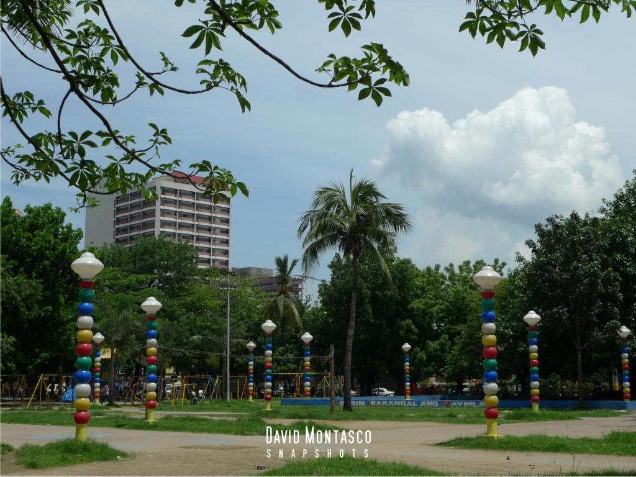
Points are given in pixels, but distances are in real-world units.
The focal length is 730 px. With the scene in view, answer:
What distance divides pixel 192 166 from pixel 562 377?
3138 centimetres

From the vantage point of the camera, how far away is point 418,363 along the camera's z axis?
45719mm

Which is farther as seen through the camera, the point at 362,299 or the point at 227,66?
the point at 362,299

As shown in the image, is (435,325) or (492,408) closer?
(492,408)

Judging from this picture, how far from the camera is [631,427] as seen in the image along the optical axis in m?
17.1

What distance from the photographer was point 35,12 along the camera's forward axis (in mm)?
7234

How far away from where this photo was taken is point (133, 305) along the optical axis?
45.7 metres

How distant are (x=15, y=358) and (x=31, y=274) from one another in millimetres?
3812

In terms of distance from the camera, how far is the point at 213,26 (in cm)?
522

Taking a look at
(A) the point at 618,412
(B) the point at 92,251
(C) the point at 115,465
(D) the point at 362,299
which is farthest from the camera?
(D) the point at 362,299

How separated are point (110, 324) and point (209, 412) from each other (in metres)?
11.0

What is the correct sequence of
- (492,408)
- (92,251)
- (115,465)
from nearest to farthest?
(115,465), (492,408), (92,251)

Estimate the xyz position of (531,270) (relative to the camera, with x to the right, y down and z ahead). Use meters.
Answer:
(8.39, 1.26, 28.78)

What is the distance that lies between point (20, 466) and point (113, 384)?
24.0 m

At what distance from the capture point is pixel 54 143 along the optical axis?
6.62 m

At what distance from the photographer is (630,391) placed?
1177 inches

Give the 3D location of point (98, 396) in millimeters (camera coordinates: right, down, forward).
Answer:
(-9557, 6880, 31875)

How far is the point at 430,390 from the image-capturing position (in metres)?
54.0

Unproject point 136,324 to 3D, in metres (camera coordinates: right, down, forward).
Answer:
(-8.56, 4.05, 34.50)

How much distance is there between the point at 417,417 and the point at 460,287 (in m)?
29.2

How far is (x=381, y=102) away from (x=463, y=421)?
15805 mm

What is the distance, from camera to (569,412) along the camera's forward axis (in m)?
23.8

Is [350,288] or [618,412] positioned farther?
[350,288]
